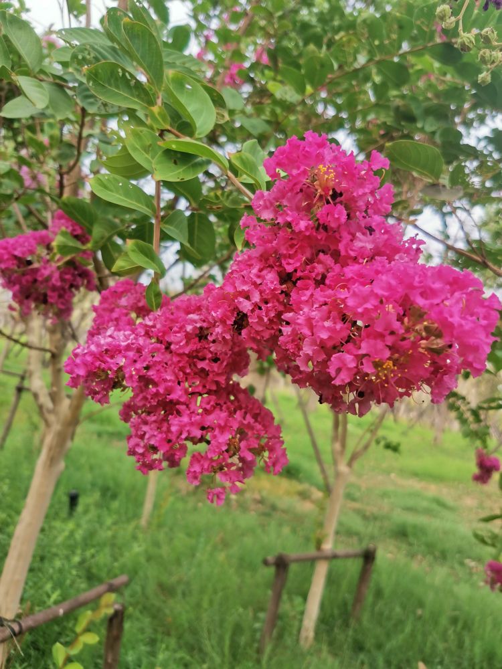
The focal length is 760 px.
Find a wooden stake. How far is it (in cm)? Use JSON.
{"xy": [274, 601], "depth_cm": 470.5}
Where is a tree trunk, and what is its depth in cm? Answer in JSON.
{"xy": [324, 563], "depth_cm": 482.2}
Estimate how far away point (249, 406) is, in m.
2.536
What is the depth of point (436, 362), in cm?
228.1
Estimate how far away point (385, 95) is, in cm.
342.3
